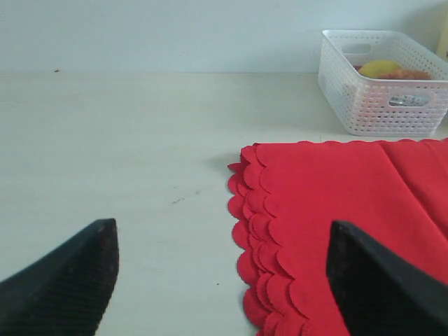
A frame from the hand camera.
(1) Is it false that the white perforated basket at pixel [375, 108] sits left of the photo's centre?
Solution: yes
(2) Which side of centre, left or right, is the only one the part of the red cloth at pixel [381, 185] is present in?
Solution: right
